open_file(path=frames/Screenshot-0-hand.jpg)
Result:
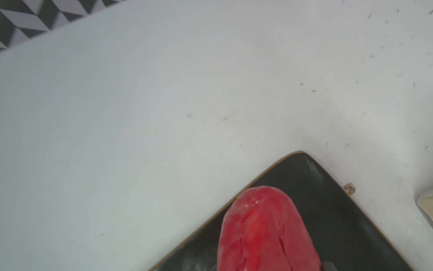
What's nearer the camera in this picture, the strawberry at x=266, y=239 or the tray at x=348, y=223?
the strawberry
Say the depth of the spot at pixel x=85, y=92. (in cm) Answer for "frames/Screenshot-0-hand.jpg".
24.4 centimeters
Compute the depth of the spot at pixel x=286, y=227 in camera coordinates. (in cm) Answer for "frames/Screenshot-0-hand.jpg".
7.6 centimeters
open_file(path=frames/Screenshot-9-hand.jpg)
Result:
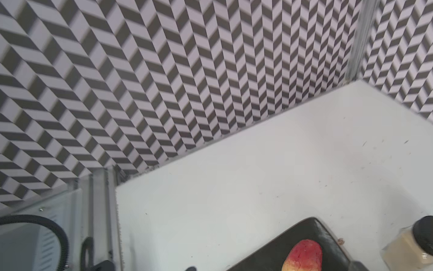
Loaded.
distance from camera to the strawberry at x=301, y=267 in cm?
23.7 centimeters
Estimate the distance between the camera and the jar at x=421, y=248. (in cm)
17.7 centimeters
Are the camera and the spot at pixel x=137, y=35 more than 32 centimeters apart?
yes
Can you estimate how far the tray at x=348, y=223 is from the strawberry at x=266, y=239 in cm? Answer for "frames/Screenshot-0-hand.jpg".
10.8 centimeters
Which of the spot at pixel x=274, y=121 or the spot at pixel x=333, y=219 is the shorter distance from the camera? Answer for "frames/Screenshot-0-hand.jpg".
the spot at pixel x=333, y=219
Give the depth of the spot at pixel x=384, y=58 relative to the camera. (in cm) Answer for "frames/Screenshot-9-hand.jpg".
46.9 centimeters
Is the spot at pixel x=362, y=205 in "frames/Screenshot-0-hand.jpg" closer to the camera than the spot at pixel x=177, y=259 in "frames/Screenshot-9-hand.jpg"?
yes
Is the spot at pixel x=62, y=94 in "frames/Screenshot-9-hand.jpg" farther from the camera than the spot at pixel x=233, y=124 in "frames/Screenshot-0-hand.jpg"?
yes
